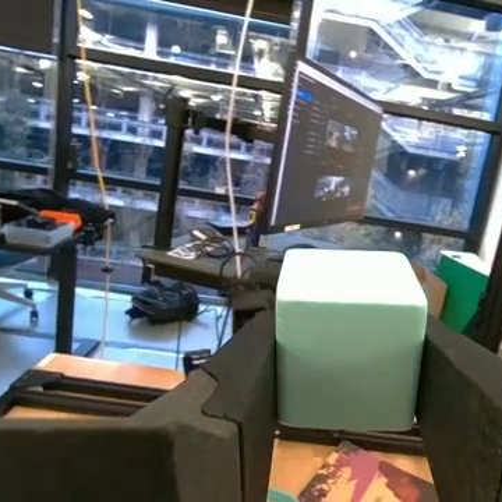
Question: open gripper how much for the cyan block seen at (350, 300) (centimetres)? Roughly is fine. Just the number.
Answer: 3

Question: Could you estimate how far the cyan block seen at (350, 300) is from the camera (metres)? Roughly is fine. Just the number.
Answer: 0.09

